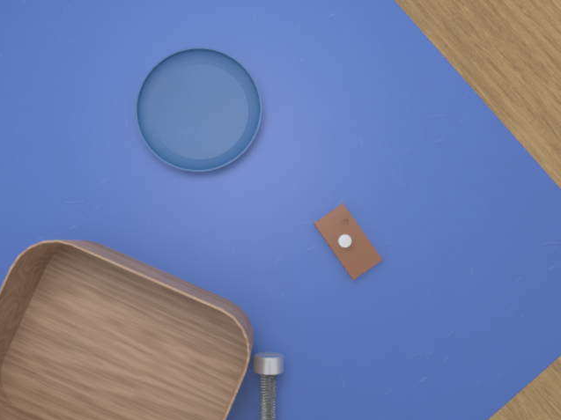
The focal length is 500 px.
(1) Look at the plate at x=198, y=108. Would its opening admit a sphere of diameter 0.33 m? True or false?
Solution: false
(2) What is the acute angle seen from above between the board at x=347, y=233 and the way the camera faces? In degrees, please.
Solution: 38
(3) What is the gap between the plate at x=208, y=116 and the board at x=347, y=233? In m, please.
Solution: 0.13
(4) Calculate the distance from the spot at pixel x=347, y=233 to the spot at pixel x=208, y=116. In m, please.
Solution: 0.24
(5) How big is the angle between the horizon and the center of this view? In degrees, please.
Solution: 86
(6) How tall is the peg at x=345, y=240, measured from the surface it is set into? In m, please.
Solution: 0.01
